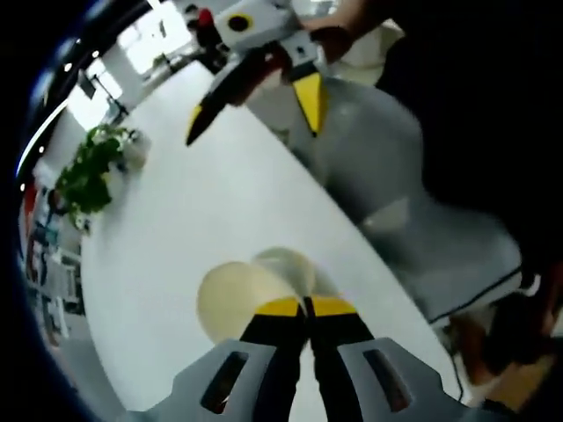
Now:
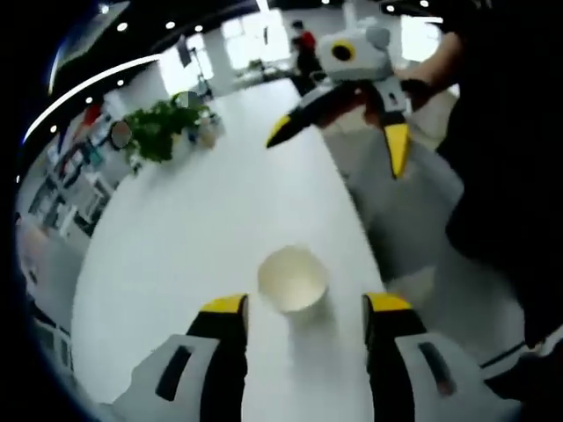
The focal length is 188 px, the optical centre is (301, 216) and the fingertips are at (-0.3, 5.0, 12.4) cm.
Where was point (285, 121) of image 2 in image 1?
[197, 113]
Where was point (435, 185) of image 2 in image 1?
[383, 121]
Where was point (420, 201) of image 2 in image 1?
[371, 141]
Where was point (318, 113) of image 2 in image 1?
[232, 91]
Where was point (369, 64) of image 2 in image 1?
[270, 26]
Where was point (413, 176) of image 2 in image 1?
[356, 117]
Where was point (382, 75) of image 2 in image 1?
[287, 32]
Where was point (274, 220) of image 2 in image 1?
[230, 212]
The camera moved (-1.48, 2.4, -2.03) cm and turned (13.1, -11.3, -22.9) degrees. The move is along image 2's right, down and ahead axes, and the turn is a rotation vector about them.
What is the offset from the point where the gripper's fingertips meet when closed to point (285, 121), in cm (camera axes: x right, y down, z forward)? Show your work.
Match in image 1: (197, 113)
Lens distortion: too large to triangulate
Depth ≈ 21.4 cm
Right of the camera ≈ -2.0 cm
Down from the camera ≈ -11.9 cm
Offset = (right, down, depth) − fingertips = (-2.0, -11.9, 21.4) − (-0.3, 5.0, 12.4) = (-1.7, -16.9, 9.0) cm
Is that point where the fingertips would close? no
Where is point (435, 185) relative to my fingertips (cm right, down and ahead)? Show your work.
Match in image 1: (383, 121)
Lens distortion: too large to triangulate
Depth ≈ 22.3 cm
Right of the camera ≈ 19.7 cm
Down from the camera ≈ -4.5 cm
Offset = (right, down, depth) − fingertips = (19.7, -4.5, 22.3) − (-0.3, 5.0, 12.4) = (20.0, -9.5, 9.9) cm
Is that point where the fingertips would close? no
